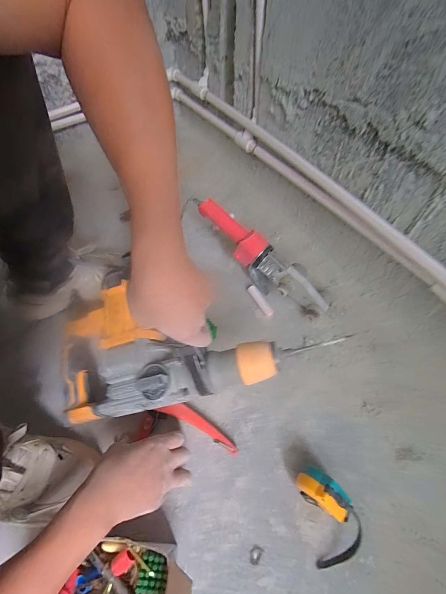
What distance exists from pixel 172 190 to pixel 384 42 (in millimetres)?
361

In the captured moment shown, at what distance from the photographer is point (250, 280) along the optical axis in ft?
2.10

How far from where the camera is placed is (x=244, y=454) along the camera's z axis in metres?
0.44

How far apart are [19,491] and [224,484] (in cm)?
28.8

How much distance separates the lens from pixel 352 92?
0.43 m

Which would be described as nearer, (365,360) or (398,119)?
(398,119)

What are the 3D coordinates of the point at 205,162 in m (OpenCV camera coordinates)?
(-0.064, -0.476, 0.986)

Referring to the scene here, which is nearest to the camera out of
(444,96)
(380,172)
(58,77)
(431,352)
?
(444,96)

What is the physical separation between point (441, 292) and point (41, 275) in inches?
25.64

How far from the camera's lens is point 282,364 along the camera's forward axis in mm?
519

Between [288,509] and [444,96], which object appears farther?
[288,509]

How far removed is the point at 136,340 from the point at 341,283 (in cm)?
45.3

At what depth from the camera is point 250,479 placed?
42.1 centimetres

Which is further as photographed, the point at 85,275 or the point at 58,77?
the point at 58,77

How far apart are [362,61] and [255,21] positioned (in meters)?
0.27

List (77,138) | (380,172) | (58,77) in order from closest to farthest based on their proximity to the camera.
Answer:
1. (380,172)
2. (58,77)
3. (77,138)

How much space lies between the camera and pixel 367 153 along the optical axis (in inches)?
17.84

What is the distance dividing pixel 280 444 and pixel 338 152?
524mm

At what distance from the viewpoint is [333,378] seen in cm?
51.4

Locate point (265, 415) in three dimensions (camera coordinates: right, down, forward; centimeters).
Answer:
(7.5, 21.4, 47.6)

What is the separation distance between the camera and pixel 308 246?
26.51 inches

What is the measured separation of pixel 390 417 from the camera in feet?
1.54

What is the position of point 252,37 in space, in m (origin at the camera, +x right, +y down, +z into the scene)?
(0.058, -0.517, 0.564)
